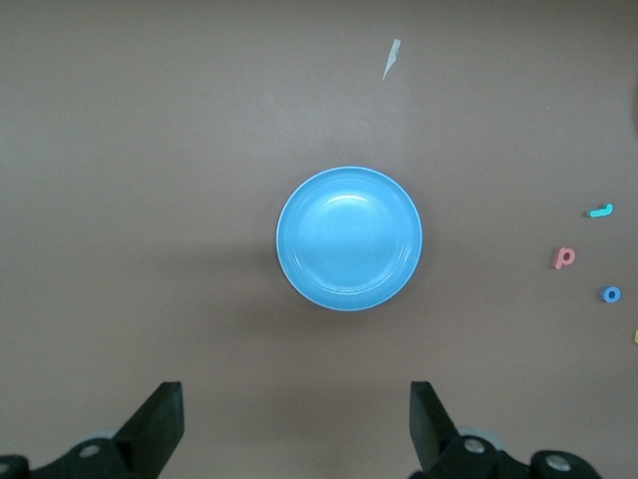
camera depth of the blue plate at <348, 237> ... 538 mm
estimated 3D distance, the blue plate at <348, 237> to pixel <170, 354> ... 309 mm
pixel <160, 410> to pixel <32, 269> dist ... 535 mm
depth at pixel <394, 174> ... 533 mm
nearest pick (pixel <17, 81>, pixel <160, 410>) ... Pixel <160, 410>
pixel <232, 107> z distance from camera ... 510 mm
Euclidean distance pixel <155, 164> to pixel <394, 174> ... 325 mm
